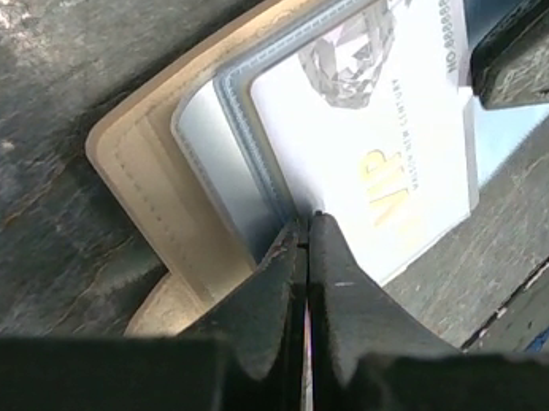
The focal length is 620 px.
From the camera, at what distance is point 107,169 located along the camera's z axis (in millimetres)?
111

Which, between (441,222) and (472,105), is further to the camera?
(441,222)

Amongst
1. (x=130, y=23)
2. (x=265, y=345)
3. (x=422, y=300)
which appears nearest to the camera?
(x=265, y=345)

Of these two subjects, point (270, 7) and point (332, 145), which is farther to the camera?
point (332, 145)

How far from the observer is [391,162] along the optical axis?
6.27 inches

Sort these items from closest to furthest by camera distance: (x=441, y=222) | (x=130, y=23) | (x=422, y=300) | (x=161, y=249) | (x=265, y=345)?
(x=265, y=345) → (x=130, y=23) → (x=161, y=249) → (x=441, y=222) → (x=422, y=300)

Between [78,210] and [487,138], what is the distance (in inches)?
5.27

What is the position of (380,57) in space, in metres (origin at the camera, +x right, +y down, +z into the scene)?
(0.024, -0.034, 0.138)

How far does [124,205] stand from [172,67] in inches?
1.07

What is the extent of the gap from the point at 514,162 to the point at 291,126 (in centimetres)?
13.5

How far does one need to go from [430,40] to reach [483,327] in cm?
17.7

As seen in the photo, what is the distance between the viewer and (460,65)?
0.516 feet

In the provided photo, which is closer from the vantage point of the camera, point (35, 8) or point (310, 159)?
point (35, 8)

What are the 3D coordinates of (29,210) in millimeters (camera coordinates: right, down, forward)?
(-42, 1, 109)

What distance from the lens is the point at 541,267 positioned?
0.306m

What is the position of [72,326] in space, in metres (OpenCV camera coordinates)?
(-0.039, 0.023, 0.126)

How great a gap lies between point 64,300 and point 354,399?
0.324ft

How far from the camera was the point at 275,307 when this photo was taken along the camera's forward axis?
0.092 m

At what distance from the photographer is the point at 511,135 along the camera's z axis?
0.210 m

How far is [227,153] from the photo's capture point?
0.125 m

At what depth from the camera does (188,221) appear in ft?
0.419

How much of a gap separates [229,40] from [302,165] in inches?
1.38

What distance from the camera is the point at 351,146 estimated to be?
0.146 meters
